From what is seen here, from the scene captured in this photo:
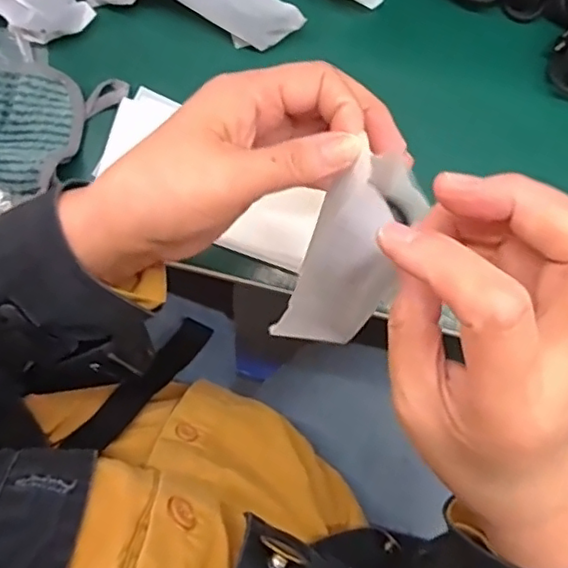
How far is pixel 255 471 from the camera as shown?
0.375 metres

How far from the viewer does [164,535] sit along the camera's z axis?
0.236 m

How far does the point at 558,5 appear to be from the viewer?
39.2cm

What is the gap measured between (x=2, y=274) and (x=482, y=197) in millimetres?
197

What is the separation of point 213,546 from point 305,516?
123 mm

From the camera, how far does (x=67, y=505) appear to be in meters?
0.235

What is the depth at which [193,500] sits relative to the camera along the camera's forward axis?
26.2 cm

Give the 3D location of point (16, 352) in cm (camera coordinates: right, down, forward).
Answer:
(-12.4, 2.9, 28.6)

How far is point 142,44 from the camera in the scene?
411 mm

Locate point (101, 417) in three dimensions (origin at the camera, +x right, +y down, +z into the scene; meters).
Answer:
(-0.110, 0.076, 0.375)

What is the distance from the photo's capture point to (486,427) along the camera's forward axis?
195mm

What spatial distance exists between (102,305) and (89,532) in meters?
0.094

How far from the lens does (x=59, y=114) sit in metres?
0.389

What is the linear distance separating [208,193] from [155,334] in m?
0.296

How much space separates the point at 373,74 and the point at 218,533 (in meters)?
0.340

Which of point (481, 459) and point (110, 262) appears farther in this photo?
point (110, 262)

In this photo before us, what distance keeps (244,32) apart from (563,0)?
0.701 ft

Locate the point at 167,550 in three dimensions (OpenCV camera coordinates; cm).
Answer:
(-4.2, 9.3, 23.1)

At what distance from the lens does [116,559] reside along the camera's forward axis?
219mm
